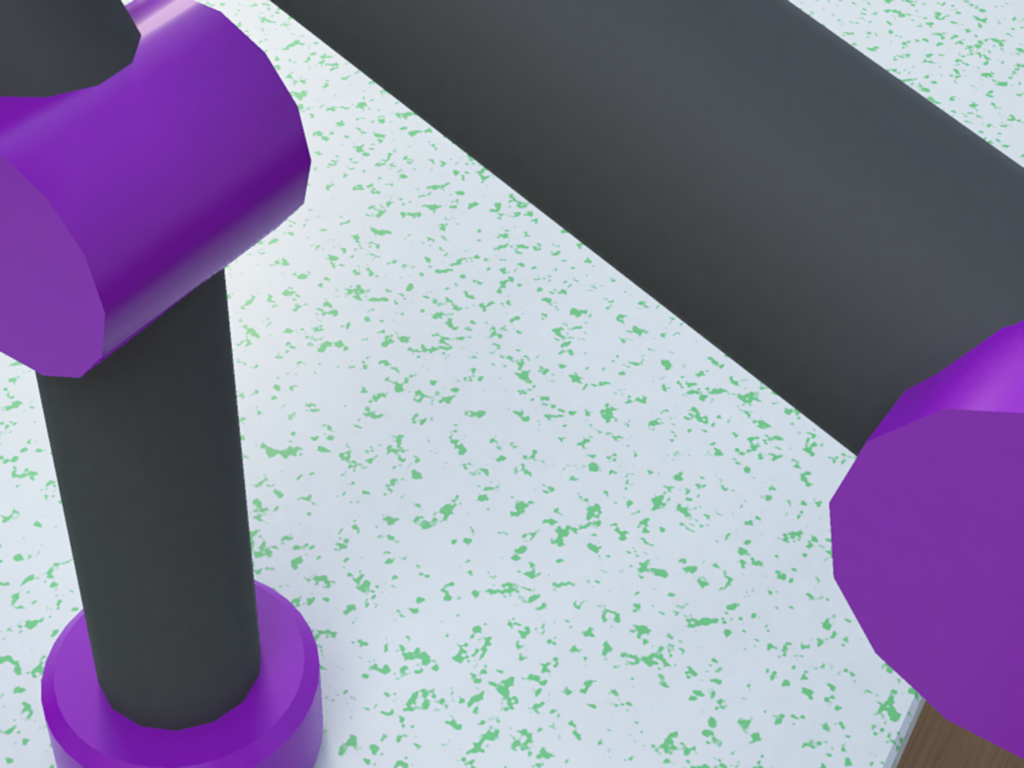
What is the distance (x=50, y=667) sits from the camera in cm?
46.2

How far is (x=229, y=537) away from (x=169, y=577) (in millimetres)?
17

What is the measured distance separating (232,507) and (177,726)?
0.073 m

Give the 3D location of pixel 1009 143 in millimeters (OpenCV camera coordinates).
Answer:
(211, -102, 723)

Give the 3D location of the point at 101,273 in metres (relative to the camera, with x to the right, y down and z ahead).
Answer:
(-0.077, -0.021, 0.320)

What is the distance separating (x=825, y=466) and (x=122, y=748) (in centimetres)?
25.6

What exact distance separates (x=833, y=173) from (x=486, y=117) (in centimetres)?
4.8

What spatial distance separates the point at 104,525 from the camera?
1.294ft

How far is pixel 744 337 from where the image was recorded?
22.6 cm

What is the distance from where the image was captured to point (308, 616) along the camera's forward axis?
521mm

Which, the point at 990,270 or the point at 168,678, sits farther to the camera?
the point at 168,678

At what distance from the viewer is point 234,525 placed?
41.4 cm

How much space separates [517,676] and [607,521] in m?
0.070

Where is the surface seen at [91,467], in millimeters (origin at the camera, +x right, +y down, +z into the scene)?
(-94, 19, 382)

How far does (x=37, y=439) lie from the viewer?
572 millimetres

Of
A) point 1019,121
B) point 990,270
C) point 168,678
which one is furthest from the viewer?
point 1019,121

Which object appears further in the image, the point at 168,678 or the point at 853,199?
the point at 168,678

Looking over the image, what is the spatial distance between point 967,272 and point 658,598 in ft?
1.091

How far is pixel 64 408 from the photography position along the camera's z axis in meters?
0.373

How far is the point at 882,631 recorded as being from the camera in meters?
0.224

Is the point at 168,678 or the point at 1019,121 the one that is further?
the point at 1019,121

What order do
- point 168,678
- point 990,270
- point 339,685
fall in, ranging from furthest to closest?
point 339,685, point 168,678, point 990,270

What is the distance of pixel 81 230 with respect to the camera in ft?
1.036
